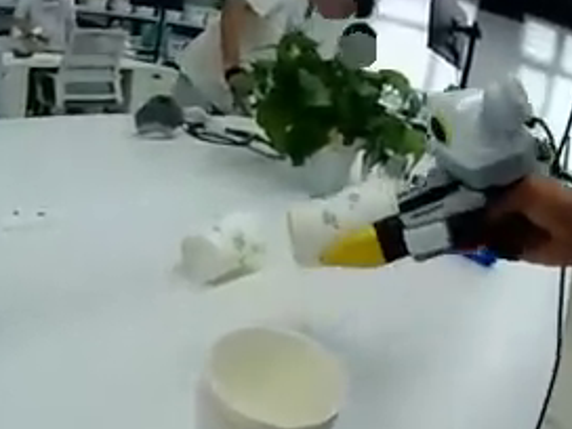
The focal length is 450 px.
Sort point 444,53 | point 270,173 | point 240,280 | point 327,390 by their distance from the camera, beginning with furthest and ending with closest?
point 444,53 → point 270,173 → point 240,280 → point 327,390

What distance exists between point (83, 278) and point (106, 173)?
0.349m

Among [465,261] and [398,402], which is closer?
[398,402]

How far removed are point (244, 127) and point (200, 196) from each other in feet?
2.204

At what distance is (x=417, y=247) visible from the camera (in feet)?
1.046

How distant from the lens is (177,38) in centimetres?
490.6

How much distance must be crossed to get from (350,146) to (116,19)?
4979 millimetres

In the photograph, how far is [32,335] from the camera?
31.9 centimetres

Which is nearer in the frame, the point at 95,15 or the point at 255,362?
the point at 255,362

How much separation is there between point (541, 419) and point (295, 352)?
0.367 m

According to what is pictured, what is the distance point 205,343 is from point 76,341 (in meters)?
0.114

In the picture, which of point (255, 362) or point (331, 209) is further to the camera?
point (331, 209)

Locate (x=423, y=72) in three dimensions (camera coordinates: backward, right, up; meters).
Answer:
(-5.462, 1.862, 1.860)

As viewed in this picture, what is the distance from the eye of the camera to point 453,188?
0.343 m

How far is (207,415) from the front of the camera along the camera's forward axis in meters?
0.198

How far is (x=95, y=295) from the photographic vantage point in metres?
0.400

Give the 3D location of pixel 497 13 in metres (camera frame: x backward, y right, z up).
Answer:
(-4.865, 2.836, 2.595)

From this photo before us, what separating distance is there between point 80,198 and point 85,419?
1.346ft

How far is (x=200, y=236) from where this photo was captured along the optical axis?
0.470 metres

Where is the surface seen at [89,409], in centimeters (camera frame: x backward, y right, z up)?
(-27.2, -13.6, -13.8)

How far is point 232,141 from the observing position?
44.33 inches

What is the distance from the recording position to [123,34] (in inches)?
113.09

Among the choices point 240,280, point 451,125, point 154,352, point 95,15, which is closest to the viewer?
point 451,125
